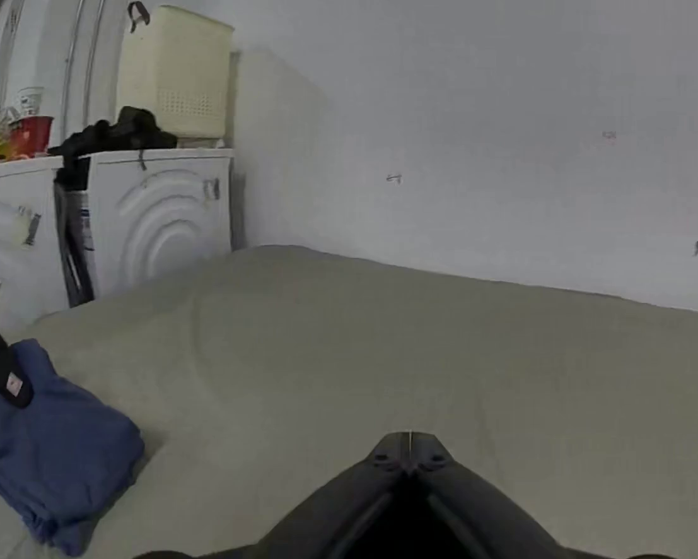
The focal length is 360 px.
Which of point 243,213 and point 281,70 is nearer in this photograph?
point 281,70

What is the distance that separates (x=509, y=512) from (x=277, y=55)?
1469mm

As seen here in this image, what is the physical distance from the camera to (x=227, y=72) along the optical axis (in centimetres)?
119.1

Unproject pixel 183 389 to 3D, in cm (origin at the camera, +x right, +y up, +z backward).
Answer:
(-22.5, -14.3, -43.7)

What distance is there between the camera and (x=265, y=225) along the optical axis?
1.382m

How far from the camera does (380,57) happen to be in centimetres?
101.6

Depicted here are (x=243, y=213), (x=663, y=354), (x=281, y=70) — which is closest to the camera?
(x=663, y=354)

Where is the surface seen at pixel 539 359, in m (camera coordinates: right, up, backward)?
(0.296, -0.129, -0.500)

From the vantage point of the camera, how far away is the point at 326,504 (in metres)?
0.072

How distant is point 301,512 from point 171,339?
1.904ft

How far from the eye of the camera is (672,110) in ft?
2.123

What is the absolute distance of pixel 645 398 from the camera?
366mm

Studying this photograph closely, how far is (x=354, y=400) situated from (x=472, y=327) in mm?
311

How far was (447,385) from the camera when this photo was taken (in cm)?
44.7

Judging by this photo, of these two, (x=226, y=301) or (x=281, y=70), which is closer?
(x=226, y=301)

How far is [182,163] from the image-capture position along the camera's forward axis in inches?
40.60

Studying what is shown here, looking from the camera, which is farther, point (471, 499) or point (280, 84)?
point (280, 84)

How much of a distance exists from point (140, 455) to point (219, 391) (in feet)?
0.461

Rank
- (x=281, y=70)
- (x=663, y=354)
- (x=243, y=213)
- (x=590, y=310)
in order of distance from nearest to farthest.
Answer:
(x=663, y=354), (x=590, y=310), (x=281, y=70), (x=243, y=213)

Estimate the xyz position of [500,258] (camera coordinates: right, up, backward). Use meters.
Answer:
(0.452, 0.062, -1.002)

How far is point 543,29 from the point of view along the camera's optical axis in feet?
2.521

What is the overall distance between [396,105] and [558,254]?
0.679 meters

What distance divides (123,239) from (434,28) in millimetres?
1097
